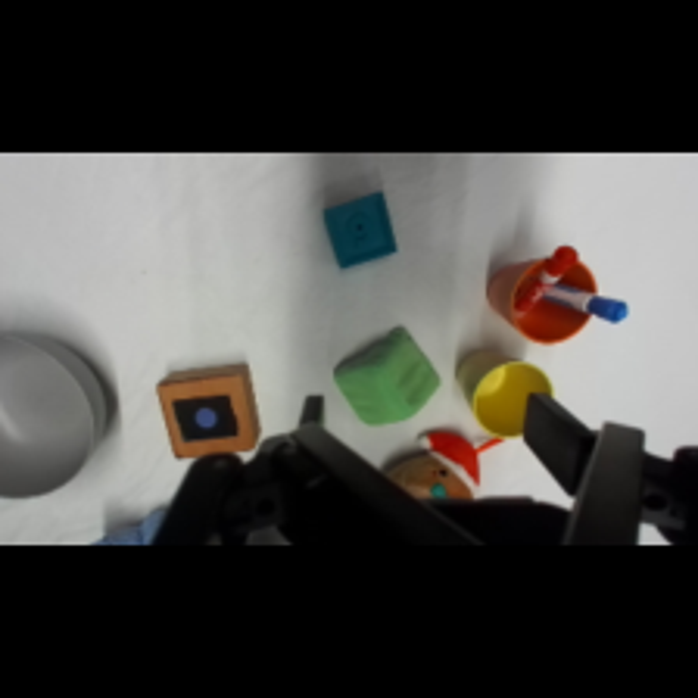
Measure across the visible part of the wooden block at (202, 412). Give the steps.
Real size ~ 9.3 cm
Opposite edges: (165, 417), (255, 405)
Size in the image = sqrt((255 - 165)**2 + (417 - 405)**2) = 91 px
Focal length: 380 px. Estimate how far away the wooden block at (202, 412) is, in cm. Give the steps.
Depth = focal length * real size / size in the image = 380 * 9.3 / 91 = 38.8 cm
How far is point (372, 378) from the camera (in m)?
0.393
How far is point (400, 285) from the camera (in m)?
0.413
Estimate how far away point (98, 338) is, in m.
0.411
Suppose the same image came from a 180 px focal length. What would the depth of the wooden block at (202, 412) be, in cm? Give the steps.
Depth = focal length * real size / size in the image = 180 * 9.3 / 91 = 18.4 cm
